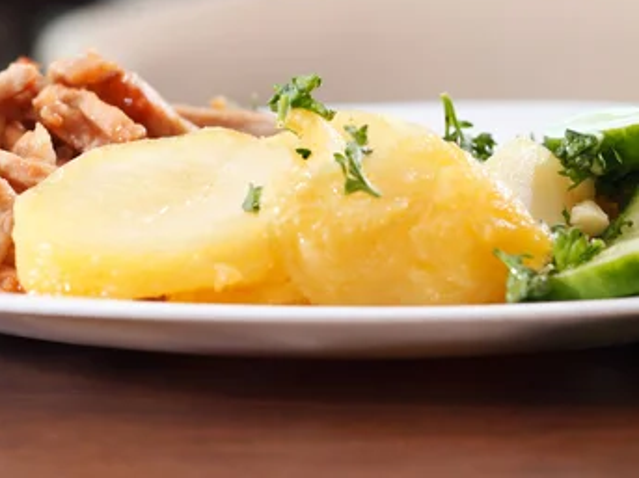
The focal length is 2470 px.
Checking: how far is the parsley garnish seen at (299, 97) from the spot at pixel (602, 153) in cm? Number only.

7.1

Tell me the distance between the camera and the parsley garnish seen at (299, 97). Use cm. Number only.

53.6

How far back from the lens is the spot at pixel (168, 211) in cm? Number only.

51.8

